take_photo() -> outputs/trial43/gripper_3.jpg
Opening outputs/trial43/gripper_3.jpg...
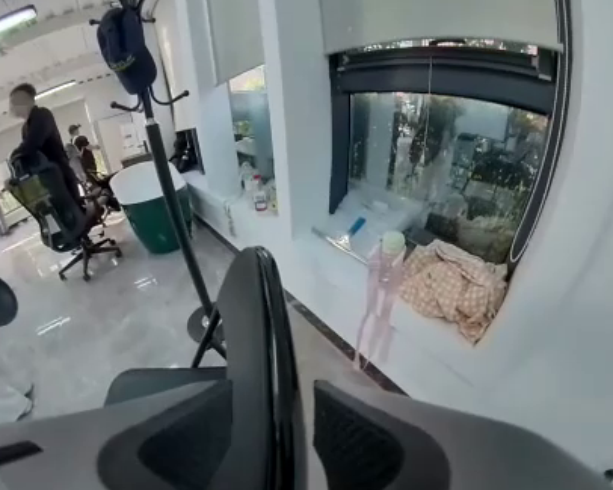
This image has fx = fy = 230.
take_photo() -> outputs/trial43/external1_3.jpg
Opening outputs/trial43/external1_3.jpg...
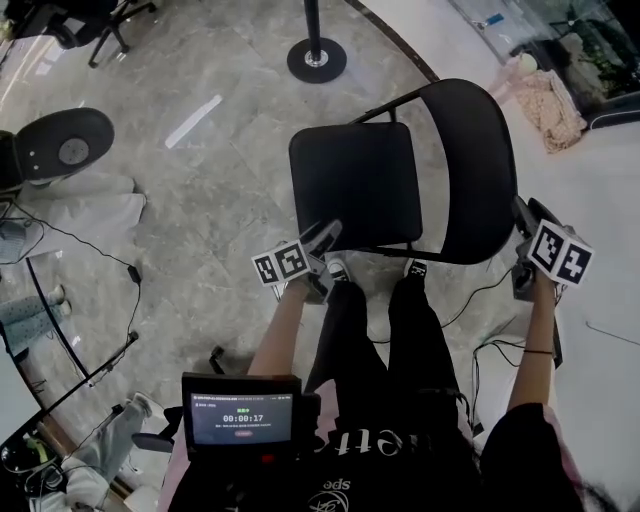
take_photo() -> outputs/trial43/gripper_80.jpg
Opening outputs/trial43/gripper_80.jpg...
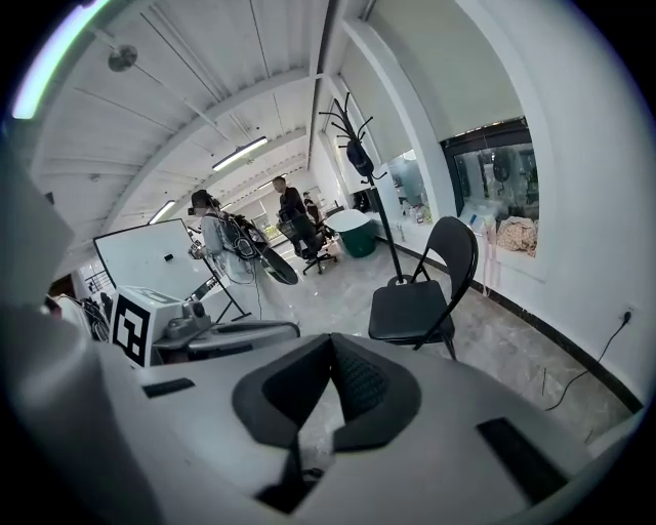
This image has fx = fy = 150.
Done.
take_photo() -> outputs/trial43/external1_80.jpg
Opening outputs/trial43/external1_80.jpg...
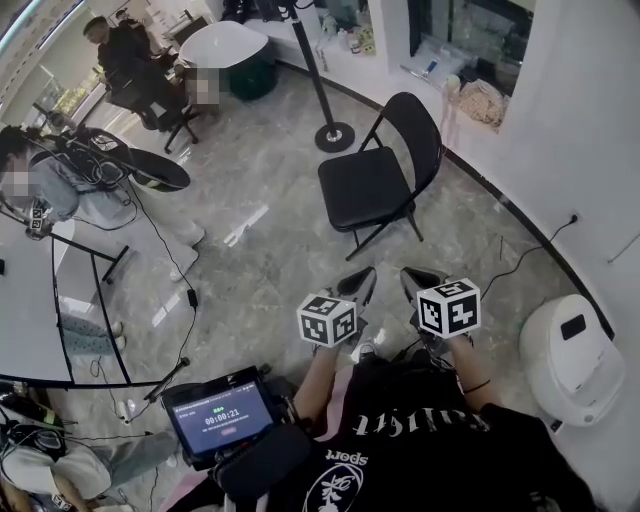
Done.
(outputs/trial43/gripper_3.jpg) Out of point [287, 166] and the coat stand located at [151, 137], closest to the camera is the coat stand located at [151, 137].
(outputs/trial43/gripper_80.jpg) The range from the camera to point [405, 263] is 181 cm.
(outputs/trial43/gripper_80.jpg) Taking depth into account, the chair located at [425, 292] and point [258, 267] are 125 cm apart.
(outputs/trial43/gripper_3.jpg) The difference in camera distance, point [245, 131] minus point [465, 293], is 121 cm.
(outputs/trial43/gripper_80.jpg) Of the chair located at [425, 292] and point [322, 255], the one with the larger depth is point [322, 255].
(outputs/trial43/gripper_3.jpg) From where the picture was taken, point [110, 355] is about 88 cm away.
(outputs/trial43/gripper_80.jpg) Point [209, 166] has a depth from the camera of 265 cm.
